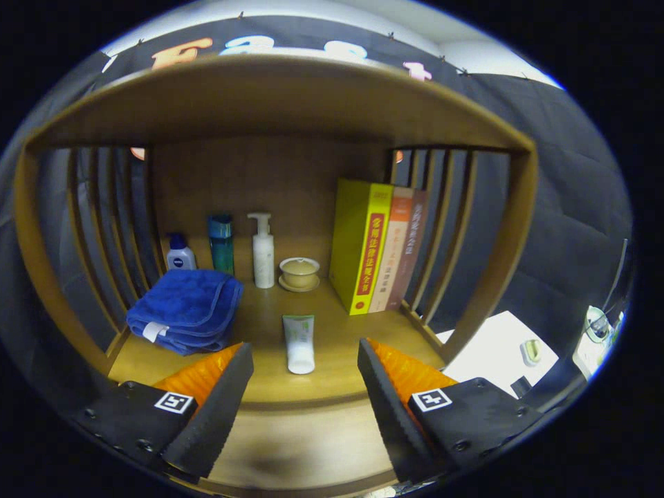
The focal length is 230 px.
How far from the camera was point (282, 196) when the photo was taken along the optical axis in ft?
1.489

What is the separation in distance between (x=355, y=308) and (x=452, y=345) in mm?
199

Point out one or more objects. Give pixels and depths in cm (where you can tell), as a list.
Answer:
- countertop [335,331]: 37.0 cm
- white pump bottle [262,250]: 45.1 cm
- white tube [299,344]: 30.0 cm
- folded blue towel [187,311]: 28.0 cm
- saucer [300,290]: 47.2 cm
- wooden slats [440,228]

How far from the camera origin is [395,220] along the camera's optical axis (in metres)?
0.354

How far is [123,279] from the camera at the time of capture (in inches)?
10.72

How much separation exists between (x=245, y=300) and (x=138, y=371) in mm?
275

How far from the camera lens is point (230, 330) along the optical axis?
1.033ft

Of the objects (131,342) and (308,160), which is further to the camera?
(308,160)

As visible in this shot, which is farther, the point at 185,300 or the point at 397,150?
the point at 397,150

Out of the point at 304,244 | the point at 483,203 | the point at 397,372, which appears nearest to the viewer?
the point at 397,372

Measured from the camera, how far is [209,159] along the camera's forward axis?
1.234 ft

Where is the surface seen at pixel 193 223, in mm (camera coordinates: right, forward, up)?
(-294, 417, 67)

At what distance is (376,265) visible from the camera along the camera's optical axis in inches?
15.00

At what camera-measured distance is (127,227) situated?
287 millimetres

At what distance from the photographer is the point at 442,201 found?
1.135 ft

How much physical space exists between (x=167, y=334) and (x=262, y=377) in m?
0.158

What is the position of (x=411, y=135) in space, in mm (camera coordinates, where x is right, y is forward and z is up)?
(134, 309, 210)

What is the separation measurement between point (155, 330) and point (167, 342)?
0.031 m
